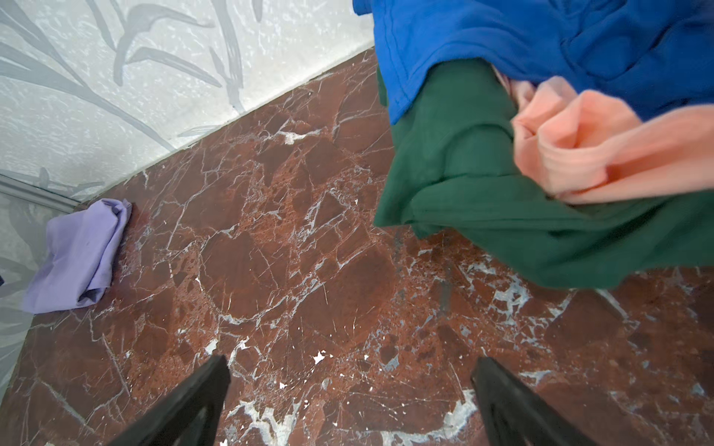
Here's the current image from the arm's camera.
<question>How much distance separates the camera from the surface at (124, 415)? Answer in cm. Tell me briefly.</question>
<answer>The surface at (124, 415) appears at a camera distance of 34.4 cm.</answer>
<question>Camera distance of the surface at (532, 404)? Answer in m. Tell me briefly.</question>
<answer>The estimated depth of the surface at (532, 404) from the camera is 0.068 m.</answer>
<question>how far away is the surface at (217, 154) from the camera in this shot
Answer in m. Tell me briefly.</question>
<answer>The depth of the surface at (217, 154) is 0.462 m.</answer>
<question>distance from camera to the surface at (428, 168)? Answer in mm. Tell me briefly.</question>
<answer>The depth of the surface at (428, 168) is 163 mm.</answer>
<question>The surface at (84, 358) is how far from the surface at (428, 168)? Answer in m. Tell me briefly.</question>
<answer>A string stretched from the surface at (428, 168) to the surface at (84, 358) would measure 0.611 m.</answer>
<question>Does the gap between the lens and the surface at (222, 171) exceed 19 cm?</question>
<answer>yep</answer>
